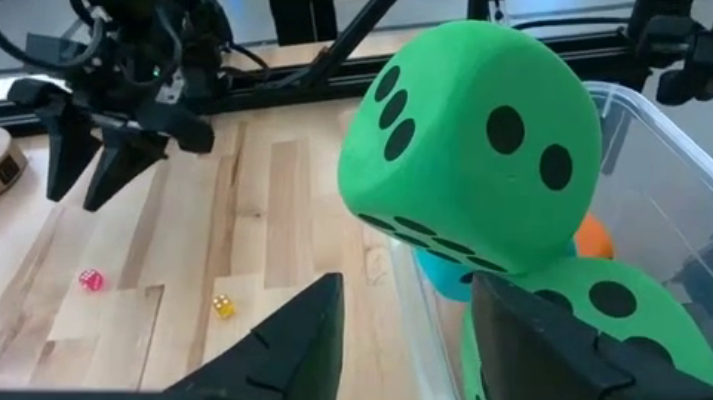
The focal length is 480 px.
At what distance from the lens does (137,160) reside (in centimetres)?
43.1

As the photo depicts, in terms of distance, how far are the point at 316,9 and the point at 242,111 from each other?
1.234 ft

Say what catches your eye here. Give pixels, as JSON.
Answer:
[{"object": "clear plastic bin", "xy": [697, 217]}]

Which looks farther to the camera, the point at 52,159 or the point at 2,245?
the point at 2,245

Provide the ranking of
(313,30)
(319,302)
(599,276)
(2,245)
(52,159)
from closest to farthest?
1. (319,302)
2. (599,276)
3. (52,159)
4. (2,245)
5. (313,30)

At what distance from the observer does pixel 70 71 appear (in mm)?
373

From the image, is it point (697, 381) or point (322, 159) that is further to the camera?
point (322, 159)

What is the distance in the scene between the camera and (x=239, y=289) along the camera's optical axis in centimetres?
41.1

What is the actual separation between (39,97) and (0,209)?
168 mm

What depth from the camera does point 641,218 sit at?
31.8 centimetres

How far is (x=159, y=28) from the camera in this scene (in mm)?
430

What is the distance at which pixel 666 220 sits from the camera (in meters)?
0.294

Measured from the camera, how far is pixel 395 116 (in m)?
0.182

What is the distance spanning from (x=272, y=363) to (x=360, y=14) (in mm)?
562

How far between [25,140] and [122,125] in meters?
0.309

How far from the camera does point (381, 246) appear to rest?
17.12 inches

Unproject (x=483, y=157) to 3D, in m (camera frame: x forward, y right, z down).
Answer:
(0.160, 0.043, -0.014)

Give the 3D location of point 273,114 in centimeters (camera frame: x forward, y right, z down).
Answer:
(61.7, -10.6, -10.9)
